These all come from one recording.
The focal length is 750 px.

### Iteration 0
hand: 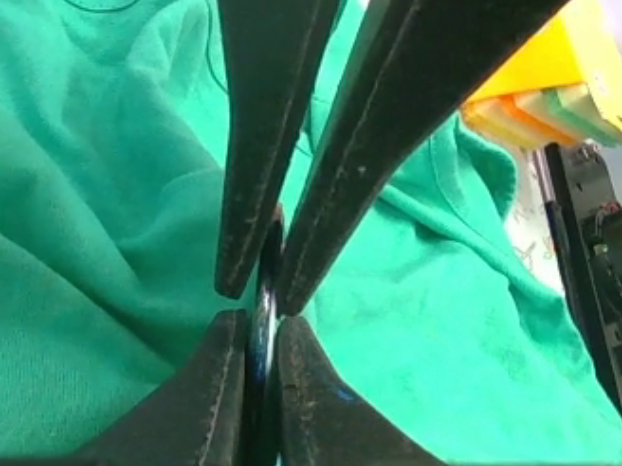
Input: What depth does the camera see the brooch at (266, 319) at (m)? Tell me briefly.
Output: The camera sees the brooch at (266, 319) at a depth of 0.122 m.

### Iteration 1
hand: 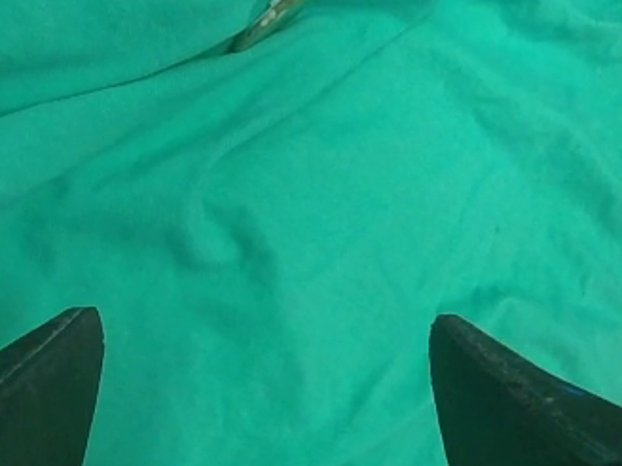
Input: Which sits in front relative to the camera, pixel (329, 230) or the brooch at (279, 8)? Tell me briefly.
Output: Of pixel (329, 230) and the brooch at (279, 8), the camera is closer to the brooch at (279, 8).
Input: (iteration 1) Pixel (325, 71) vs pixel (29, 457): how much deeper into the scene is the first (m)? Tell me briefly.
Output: Along the optical axis, pixel (325, 71) is offset behind pixel (29, 457) by 0.165 m.
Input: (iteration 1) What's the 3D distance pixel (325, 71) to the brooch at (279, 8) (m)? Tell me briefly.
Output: Pixel (325, 71) and the brooch at (279, 8) are 0.043 m apart.
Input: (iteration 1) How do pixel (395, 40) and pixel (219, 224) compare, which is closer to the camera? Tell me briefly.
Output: Of pixel (395, 40) and pixel (219, 224), nearest the camera position is pixel (219, 224).
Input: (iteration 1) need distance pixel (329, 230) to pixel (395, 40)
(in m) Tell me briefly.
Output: Going straight from pixel (329, 230) to pixel (395, 40) covers 0.085 m.
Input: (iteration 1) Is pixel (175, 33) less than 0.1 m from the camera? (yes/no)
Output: no
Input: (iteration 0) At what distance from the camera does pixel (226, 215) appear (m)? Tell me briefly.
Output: Pixel (226, 215) is at a depth of 0.110 m.
